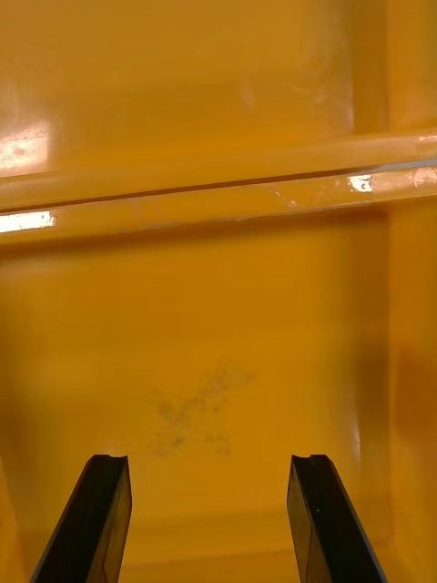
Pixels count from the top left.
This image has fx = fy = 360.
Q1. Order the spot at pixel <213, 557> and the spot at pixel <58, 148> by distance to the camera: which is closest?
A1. The spot at pixel <58, 148>

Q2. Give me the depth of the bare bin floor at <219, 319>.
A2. 25.5 cm

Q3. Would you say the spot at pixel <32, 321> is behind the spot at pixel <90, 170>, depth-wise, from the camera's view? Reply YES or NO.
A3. YES

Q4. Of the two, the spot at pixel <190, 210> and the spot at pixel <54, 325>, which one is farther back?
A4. The spot at pixel <54, 325>

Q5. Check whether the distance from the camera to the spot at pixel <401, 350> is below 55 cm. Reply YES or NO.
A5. YES

